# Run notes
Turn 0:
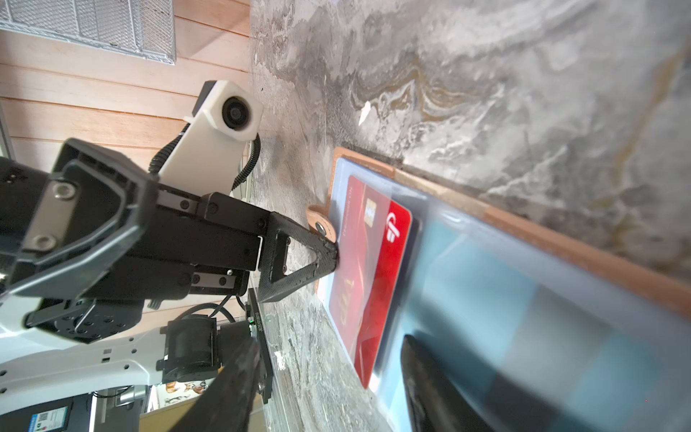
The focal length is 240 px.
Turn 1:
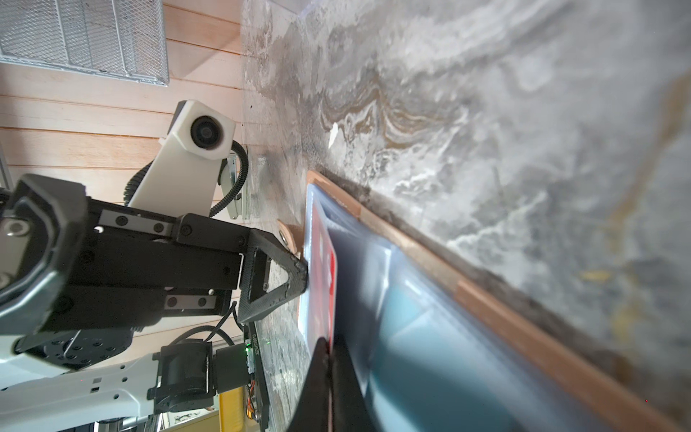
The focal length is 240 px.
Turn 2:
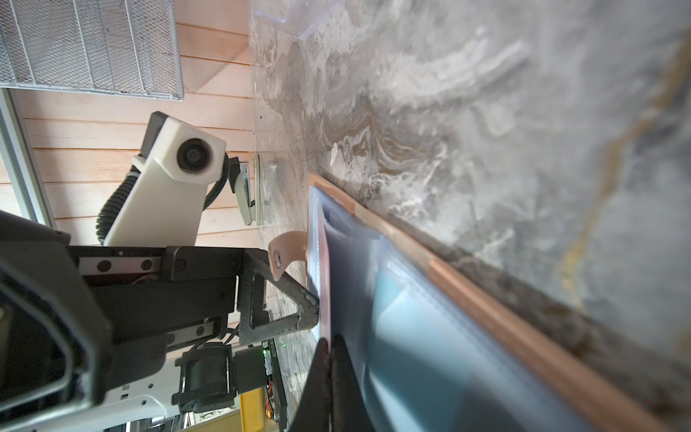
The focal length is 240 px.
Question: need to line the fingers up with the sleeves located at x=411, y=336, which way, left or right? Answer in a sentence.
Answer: It's right for the sleeves located at x=411, y=336.

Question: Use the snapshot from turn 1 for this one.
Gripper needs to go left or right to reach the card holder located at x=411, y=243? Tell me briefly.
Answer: Right for the card holder located at x=411, y=243.

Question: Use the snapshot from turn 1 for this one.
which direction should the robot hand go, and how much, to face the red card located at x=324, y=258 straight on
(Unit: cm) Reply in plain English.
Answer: Needs 0.1 centimetres to the left and 2.4 centimetres up to point at the red card located at x=324, y=258.

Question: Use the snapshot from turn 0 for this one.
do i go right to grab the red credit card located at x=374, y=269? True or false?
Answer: true

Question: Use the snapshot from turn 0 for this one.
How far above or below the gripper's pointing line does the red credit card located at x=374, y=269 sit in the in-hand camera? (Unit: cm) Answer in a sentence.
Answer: Shift 1.7 centimetres up to line up.

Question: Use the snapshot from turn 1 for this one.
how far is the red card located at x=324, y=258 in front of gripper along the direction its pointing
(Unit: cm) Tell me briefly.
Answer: Something like 2.3 centimetres.

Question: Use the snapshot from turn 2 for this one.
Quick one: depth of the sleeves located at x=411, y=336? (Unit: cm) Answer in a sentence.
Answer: The camera is 6.8 centimetres from the sleeves located at x=411, y=336.

